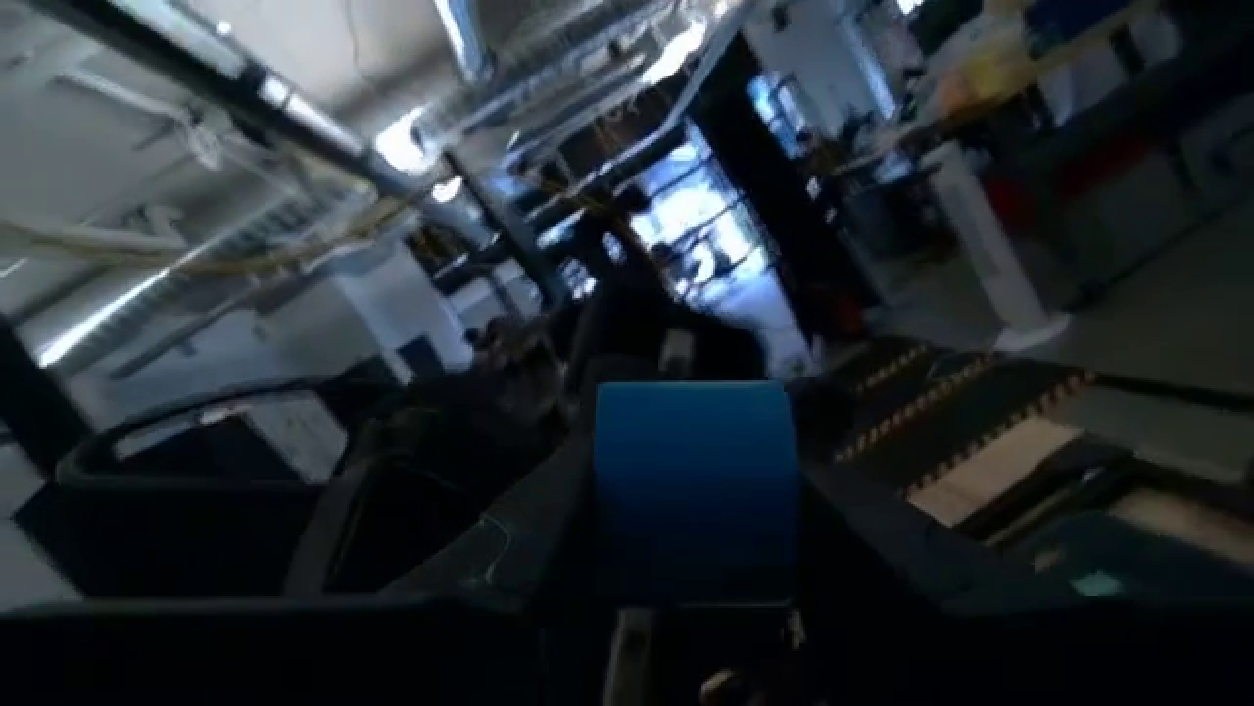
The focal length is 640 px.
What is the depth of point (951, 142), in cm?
271.0
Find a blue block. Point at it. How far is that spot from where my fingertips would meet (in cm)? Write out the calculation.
Where the fingertips would meet: at (694, 466), depth ~ 10.9 cm
Blue block: at (694, 457), depth ~ 9.2 cm
Forward = object depth - fingertip depth = 9.2 - 10.9 = -1.7 cm
Right of the fingertips ~ -0.2 cm
Down from the fingertips ~ -0.4 cm
Total distance = sqrt(forward**2 + right**2 + down**2) = sqrt((-1.7)**2 + (-0.2)**2 + (-0.4)**2) = 1.8 cm
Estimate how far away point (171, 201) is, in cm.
381.4
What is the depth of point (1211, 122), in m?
3.044
